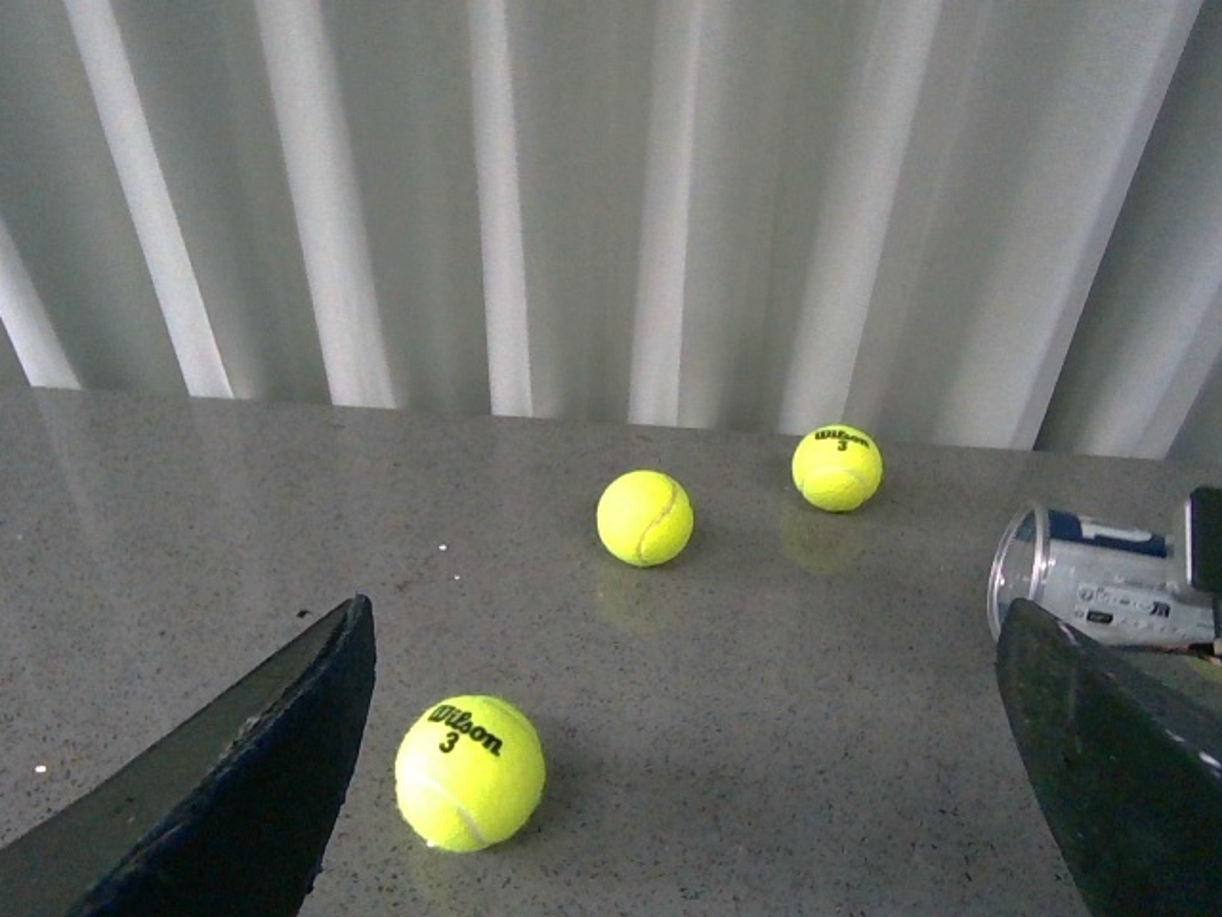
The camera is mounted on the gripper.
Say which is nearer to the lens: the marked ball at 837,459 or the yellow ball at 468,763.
It looks like the yellow ball is nearer.

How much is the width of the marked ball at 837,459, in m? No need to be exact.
About 0.07 meters, judging by the image.

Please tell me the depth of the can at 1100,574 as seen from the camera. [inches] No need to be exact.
Depth: 14 inches.

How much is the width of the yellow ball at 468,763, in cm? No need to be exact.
Probably around 7 centimeters.

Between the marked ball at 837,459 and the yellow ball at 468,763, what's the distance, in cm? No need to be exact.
38 centimeters or so.

